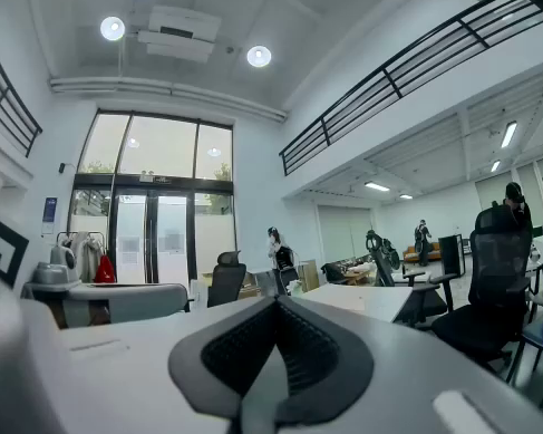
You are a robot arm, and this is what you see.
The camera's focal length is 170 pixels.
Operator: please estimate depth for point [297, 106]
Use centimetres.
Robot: Point [297, 106] sits about 388.7 cm away.
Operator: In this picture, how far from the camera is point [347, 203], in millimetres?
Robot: 5365 mm.
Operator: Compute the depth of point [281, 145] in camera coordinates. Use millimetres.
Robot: It's 4553 mm away.
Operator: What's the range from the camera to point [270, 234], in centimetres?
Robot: Point [270, 234] sits about 306.6 cm away.
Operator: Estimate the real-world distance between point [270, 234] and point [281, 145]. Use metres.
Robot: Best guess: 2.818 m.
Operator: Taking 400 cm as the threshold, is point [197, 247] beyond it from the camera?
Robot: Nope
